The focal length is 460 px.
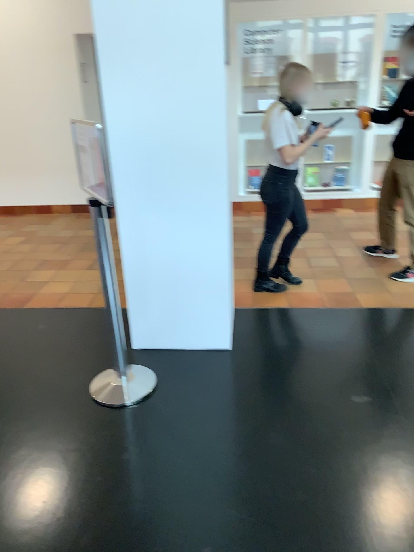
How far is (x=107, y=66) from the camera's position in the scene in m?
2.24

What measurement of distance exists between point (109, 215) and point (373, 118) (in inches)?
95.0

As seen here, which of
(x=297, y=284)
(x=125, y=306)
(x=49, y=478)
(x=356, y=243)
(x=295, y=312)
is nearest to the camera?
(x=49, y=478)

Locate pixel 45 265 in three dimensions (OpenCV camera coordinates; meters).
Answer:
(-1.51, -0.04, 4.31)

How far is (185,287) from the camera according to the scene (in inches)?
104

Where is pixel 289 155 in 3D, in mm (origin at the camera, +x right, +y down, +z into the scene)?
(539, -746, 2977)

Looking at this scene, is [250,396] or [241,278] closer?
[250,396]

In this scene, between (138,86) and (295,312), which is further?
(295,312)

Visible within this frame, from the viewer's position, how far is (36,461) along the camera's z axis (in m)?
2.00

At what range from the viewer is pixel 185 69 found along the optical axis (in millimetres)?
2205

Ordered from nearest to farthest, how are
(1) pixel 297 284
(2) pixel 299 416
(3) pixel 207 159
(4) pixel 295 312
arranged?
(2) pixel 299 416, (3) pixel 207 159, (4) pixel 295 312, (1) pixel 297 284

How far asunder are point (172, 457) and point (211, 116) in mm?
1609

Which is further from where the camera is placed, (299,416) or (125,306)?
(125,306)

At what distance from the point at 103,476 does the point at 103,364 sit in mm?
864

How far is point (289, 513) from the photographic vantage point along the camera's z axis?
1709 mm

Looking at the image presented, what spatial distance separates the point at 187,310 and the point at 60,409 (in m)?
0.87

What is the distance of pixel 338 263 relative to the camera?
13.2 feet

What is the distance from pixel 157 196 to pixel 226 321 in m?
0.85

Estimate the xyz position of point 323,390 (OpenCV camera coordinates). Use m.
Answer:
(0.61, 0.63, 2.39)

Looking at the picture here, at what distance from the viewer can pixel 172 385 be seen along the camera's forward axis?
247 cm

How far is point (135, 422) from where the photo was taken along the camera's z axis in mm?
2205

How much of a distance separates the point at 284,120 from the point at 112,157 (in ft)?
3.88

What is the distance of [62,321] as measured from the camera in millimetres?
3229
